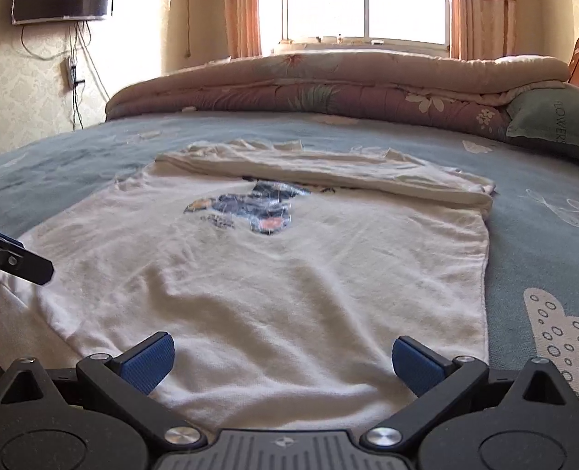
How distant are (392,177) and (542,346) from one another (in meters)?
0.247

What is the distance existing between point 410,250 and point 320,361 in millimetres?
132

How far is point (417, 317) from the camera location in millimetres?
180

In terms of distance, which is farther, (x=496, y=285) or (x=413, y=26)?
(x=413, y=26)

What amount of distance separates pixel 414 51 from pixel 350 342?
8.776 ft

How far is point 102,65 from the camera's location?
179.0 cm

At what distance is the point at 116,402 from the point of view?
0.063m

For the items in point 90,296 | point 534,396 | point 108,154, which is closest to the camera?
point 534,396

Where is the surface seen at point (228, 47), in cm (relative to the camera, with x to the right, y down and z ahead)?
(-51.5, -162.5, 259.3)

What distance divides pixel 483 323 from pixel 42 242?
368 mm

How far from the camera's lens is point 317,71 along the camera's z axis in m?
1.015

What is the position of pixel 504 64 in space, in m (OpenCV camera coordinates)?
(0.641, -0.523, 0.782)

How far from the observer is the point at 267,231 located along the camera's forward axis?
0.281m

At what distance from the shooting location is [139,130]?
0.841 m

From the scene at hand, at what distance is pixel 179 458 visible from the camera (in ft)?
0.159

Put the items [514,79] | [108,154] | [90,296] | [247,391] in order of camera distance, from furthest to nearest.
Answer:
[514,79]
[108,154]
[90,296]
[247,391]

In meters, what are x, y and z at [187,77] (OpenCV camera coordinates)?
(-0.410, -0.647, 1.248)

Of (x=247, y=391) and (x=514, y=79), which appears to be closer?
(x=247, y=391)

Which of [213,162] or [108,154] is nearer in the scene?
[213,162]

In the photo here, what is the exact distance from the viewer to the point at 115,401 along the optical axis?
0.209 ft

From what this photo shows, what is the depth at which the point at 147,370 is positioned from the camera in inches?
4.09

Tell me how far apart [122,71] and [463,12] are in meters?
2.390

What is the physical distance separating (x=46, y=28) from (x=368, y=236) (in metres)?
2.161
